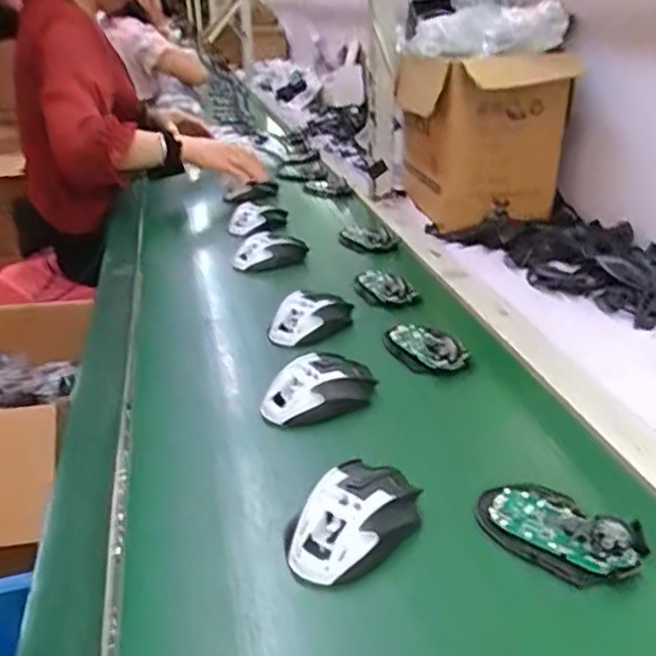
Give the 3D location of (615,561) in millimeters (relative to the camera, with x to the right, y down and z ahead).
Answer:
(194, 157, 444)

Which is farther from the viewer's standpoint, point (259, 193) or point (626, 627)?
point (259, 193)

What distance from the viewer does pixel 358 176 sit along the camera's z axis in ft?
5.313

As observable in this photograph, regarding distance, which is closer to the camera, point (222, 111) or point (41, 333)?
point (41, 333)

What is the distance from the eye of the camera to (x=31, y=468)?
39.88 inches

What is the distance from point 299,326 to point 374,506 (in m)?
0.312

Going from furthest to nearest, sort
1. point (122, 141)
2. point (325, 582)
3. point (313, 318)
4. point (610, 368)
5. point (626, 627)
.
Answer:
point (122, 141), point (313, 318), point (610, 368), point (626, 627), point (325, 582)

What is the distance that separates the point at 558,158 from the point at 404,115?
0.274 metres

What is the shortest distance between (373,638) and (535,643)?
5.61 inches

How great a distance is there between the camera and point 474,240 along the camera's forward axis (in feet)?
3.363

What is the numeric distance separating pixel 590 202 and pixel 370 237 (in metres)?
0.357

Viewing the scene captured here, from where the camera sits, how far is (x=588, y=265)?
908 millimetres

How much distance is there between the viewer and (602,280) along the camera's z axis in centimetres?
87.4

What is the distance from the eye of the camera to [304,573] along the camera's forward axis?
0.450 metres

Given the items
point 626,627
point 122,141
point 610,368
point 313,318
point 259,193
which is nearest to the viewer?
point 626,627

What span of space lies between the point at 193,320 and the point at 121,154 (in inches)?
19.37

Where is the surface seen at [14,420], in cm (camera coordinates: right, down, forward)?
(-43.5, 12.8, 91.6)

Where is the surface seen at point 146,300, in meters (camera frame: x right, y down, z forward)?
(-0.241, -0.036, 0.878)

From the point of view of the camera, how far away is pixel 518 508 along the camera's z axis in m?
0.494

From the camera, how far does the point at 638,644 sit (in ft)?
1.878

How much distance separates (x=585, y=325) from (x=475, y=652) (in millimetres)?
390

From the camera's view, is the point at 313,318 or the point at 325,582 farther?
the point at 313,318

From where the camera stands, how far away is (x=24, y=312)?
118.9 centimetres
